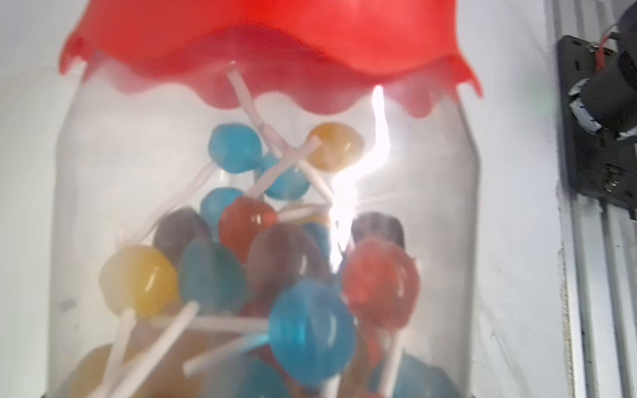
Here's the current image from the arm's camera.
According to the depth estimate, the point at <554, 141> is 48.7cm from the camera.
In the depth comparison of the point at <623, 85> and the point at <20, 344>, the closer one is the point at <20, 344>.
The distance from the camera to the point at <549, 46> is 54.3cm.
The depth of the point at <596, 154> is 47.8cm.
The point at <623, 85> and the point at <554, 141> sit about 7.3cm from each other.
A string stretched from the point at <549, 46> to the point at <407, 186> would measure 55.4cm.
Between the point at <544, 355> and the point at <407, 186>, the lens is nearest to the point at <407, 186>.
